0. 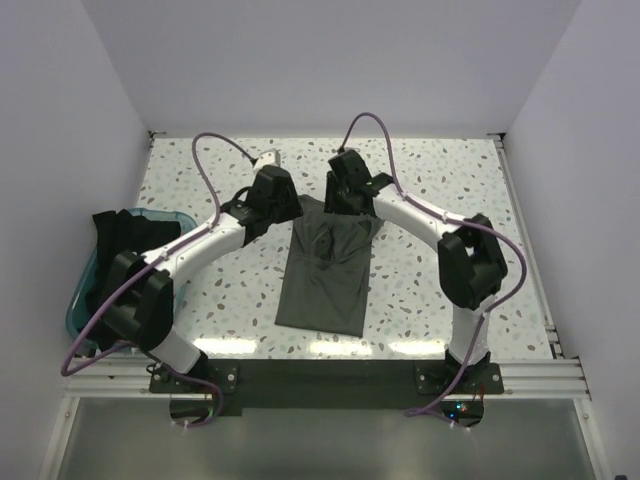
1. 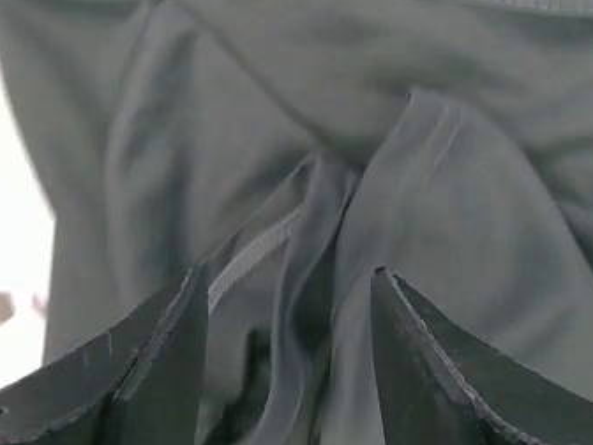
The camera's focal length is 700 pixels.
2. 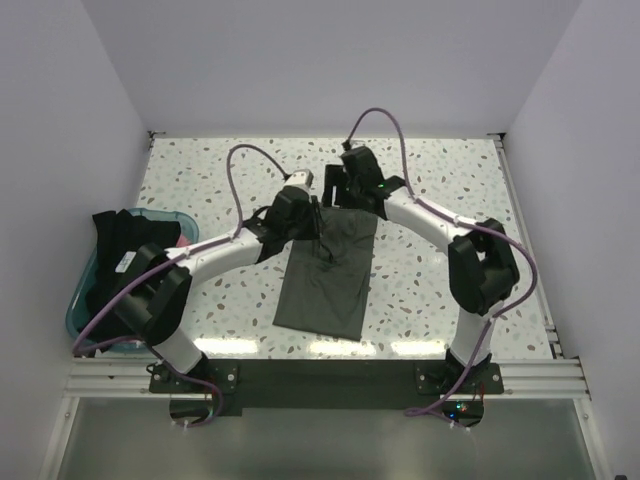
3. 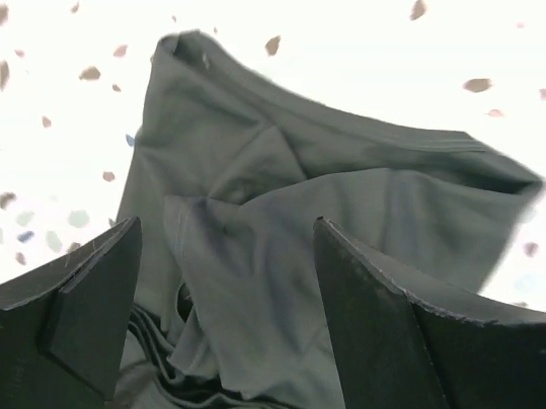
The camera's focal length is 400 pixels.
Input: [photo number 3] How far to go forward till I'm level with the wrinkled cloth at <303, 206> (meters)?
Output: 0.053 m
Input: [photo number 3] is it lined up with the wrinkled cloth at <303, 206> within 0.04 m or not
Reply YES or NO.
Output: NO
